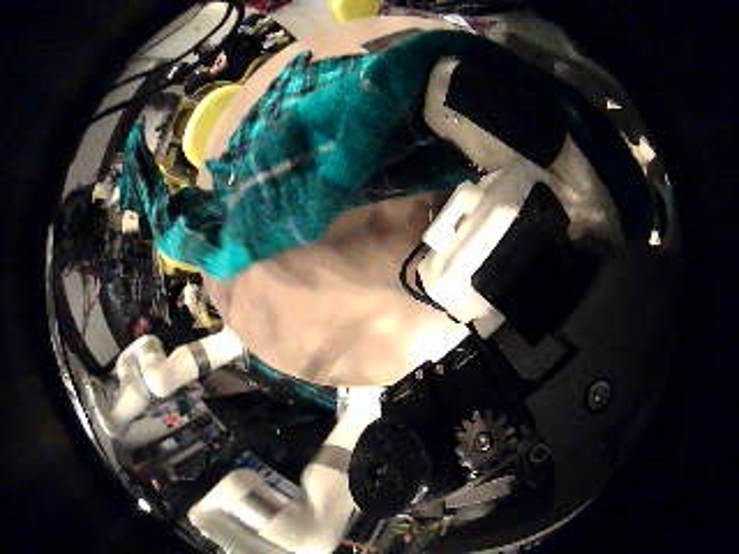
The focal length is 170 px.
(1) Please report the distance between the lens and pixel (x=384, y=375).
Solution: Roughly 22.4 cm.
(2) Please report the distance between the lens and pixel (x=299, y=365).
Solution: Roughly 28.5 cm.
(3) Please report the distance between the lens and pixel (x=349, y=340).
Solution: Roughly 23.7 cm.
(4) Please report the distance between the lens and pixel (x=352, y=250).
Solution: Roughly 22.1 cm.
